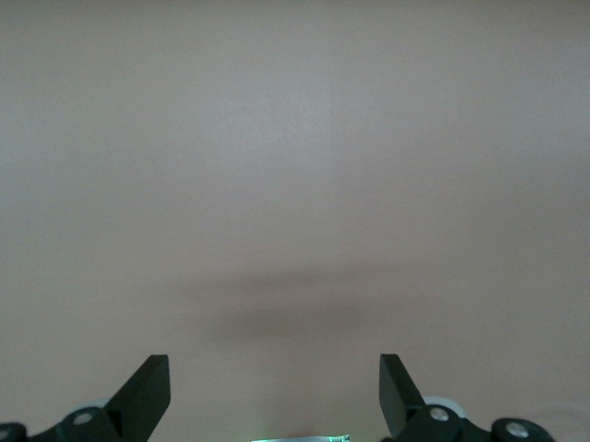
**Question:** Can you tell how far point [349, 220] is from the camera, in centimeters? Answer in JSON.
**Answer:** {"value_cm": 58.6}

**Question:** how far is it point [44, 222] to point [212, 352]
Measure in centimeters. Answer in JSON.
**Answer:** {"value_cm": 35.0}

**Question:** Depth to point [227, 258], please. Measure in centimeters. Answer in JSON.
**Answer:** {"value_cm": 59.5}

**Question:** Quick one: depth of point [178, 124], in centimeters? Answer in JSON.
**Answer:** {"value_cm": 56.0}

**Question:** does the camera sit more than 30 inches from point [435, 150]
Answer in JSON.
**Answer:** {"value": false}

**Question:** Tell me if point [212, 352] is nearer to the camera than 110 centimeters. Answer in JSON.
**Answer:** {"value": true}

